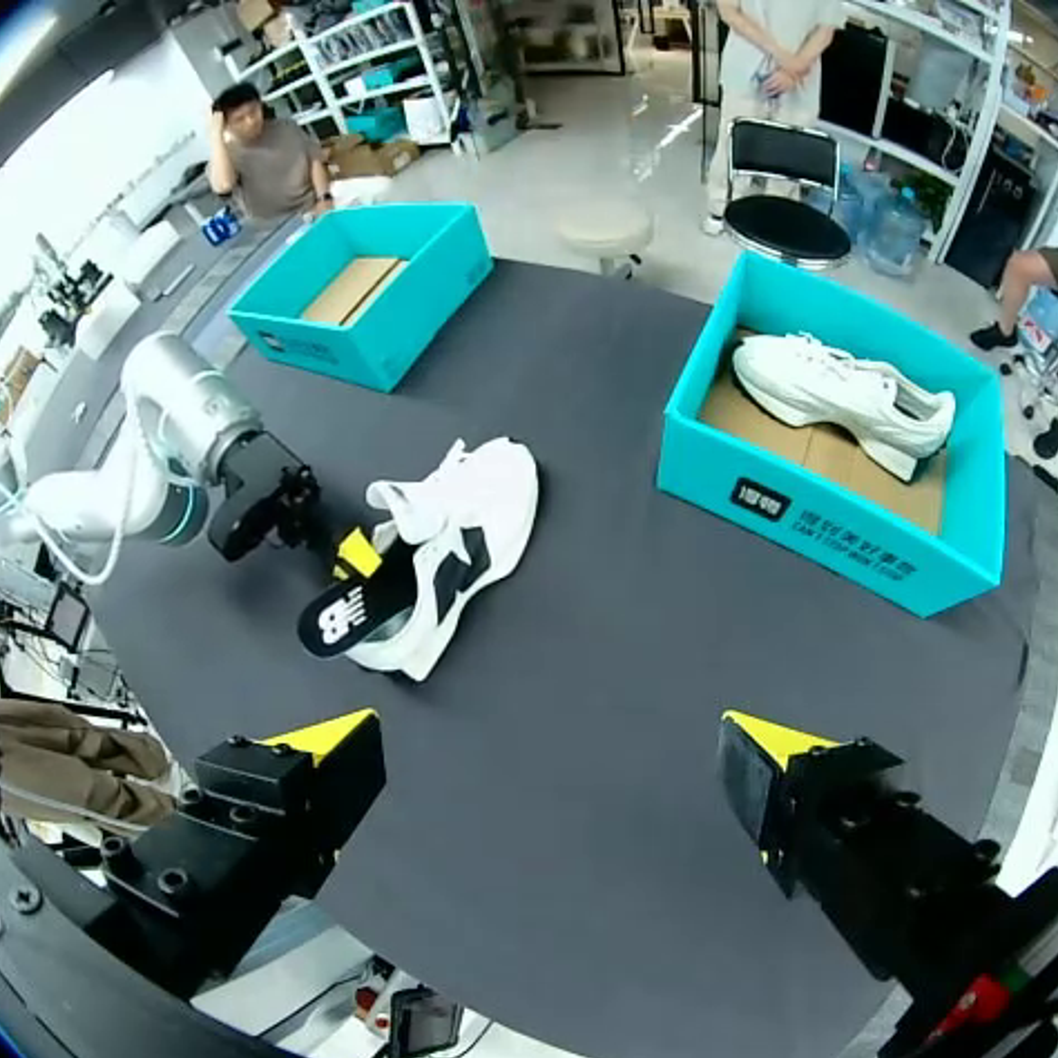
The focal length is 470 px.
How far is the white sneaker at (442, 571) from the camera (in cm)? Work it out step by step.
Real span ≈ 25.0 cm
Opposite edges: (430, 672), (459, 439)
Span in the image = √((459 - 430)² + (672 - 439)²) = 235 px
Depth = focal length × real span / span in the image = 470 × 25.0 / 235 = 50.0 cm
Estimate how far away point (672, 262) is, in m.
1.685
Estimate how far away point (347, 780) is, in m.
0.088
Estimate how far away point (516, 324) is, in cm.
63.8
